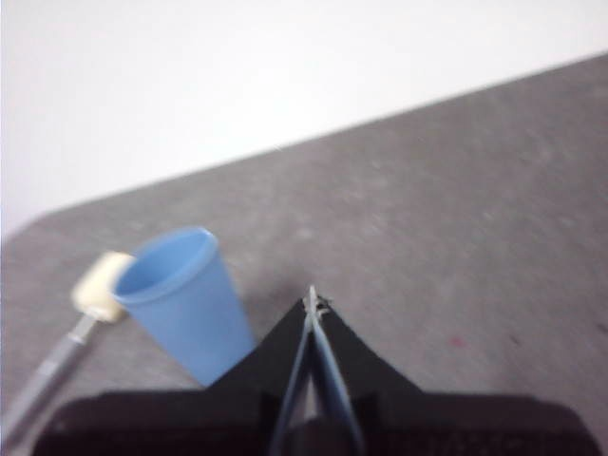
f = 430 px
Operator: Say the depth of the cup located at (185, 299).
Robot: I'd say 29.6 cm.
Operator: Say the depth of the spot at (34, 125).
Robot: I'd say 86.5 cm.
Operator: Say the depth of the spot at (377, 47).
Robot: I'd say 67.1 cm.
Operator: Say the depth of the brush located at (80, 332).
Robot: I'd say 45.9 cm.
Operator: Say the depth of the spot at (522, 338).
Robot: I'd say 28.2 cm.
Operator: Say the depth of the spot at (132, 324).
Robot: I'd say 46.4 cm.
